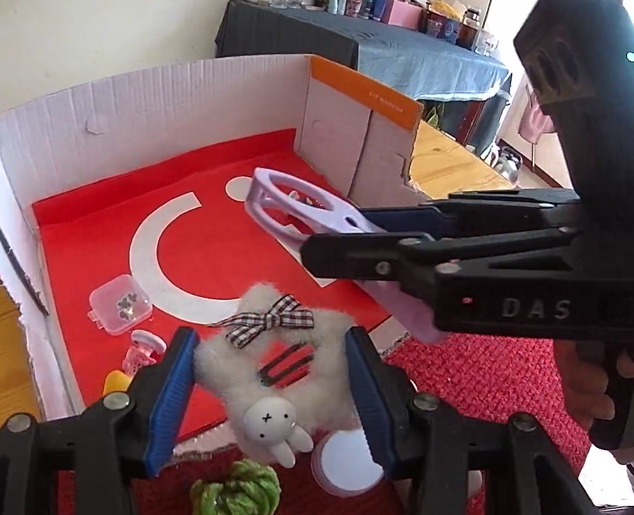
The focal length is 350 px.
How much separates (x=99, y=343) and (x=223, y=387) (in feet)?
0.394

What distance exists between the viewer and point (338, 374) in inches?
4.20

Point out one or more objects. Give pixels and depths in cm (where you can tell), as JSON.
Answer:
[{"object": "small clear case", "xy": [119, 304]}, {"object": "cardboard box", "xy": [157, 108], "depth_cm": 22.3}, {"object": "white plush bunny clip", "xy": [270, 357], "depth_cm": 11.1}, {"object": "green scrunchie", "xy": [234, 501], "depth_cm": 11.8}]

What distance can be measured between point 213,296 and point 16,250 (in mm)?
126

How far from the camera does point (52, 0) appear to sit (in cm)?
59.2

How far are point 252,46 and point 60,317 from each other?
111.5 cm

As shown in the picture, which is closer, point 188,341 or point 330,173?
point 188,341

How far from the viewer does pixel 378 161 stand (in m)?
0.271

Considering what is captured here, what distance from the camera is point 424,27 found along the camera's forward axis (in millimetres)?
1250

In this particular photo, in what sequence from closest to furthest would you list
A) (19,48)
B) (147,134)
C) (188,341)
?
(188,341), (147,134), (19,48)

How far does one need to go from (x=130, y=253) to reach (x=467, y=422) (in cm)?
22.4

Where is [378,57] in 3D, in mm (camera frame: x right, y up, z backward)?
(169, 499, -770)

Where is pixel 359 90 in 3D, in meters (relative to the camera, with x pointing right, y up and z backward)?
(0.037, 0.130, -0.250)

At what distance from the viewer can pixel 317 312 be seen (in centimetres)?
11.8

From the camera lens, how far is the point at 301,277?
0.236 metres

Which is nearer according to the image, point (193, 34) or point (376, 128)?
point (376, 128)

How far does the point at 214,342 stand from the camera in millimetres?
105

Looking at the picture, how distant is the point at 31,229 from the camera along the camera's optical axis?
197 mm
